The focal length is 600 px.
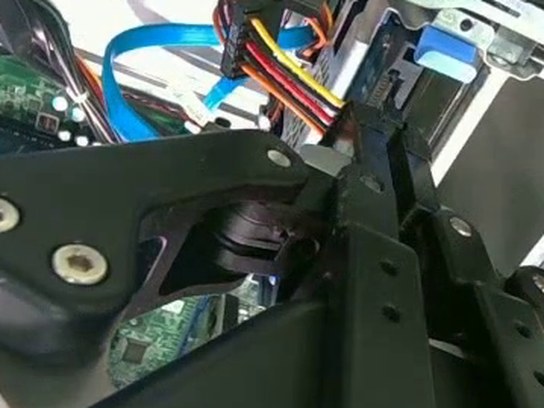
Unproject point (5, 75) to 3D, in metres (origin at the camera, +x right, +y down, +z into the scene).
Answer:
(-0.137, -0.067, 0.323)

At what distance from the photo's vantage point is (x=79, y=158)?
9.1cm

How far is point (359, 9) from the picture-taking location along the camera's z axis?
7.26 inches

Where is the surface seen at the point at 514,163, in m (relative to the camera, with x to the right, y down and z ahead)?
(0.104, -0.017, 0.248)

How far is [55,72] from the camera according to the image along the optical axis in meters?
0.260

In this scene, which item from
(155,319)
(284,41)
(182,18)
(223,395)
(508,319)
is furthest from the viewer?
(155,319)

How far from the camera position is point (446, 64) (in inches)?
6.14

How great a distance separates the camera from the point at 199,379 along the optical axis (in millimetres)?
72

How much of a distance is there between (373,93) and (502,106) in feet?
0.426

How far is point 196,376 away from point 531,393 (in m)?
0.045

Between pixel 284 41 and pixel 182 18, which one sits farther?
pixel 182 18

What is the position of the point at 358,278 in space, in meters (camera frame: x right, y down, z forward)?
(0.013, 0.011, 0.087)

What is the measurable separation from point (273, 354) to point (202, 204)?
0.099 feet

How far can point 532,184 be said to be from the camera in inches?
8.90

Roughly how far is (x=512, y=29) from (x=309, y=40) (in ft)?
0.300

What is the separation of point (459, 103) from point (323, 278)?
10.2cm

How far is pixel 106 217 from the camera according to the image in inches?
3.28

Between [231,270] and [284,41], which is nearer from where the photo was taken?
[231,270]

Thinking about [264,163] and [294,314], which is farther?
[264,163]

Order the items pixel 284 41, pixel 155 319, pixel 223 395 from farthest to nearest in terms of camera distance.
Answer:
pixel 155 319 > pixel 284 41 > pixel 223 395

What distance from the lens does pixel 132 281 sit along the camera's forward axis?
7.7 centimetres

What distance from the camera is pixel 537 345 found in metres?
0.091
